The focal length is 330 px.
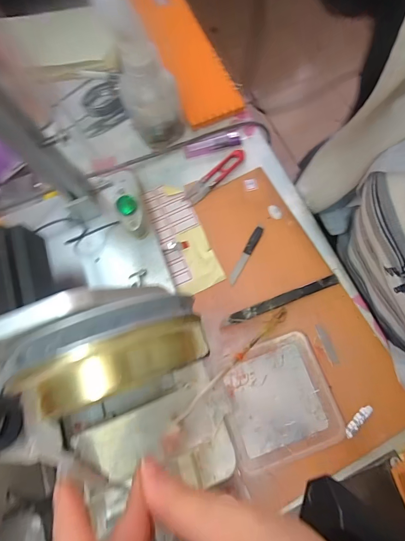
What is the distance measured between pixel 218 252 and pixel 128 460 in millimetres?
221

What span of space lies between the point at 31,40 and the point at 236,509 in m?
0.68

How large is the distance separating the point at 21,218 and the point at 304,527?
1.386 ft

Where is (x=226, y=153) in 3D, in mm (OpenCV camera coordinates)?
(33, -157, 414)

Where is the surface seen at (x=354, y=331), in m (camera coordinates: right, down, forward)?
(0.163, 0.062, 0.346)

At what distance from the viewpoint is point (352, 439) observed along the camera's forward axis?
0.33 metres

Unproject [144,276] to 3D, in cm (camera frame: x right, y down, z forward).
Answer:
(-6.2, 0.3, 36.6)

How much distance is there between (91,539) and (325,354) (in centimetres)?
26.8

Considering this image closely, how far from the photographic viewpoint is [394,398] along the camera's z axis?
0.33 m

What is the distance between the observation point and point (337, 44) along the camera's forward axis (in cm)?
42.3

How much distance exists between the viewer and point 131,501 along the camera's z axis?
6.51 inches

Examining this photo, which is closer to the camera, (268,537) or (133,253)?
(268,537)

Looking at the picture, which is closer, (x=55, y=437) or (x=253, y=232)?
(x=55, y=437)

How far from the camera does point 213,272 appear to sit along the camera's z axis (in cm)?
38.1

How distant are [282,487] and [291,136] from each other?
512mm

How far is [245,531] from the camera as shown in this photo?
0.15 m

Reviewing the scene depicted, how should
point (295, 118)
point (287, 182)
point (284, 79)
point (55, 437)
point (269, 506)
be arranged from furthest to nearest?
point (295, 118) → point (284, 79) → point (287, 182) → point (269, 506) → point (55, 437)

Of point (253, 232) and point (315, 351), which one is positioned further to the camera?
point (253, 232)

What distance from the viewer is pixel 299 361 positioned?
0.35 m

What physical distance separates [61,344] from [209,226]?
25.3cm

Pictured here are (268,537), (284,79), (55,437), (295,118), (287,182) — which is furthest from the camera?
(295,118)

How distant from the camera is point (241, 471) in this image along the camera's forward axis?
327 millimetres

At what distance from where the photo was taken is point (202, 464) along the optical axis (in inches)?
12.64
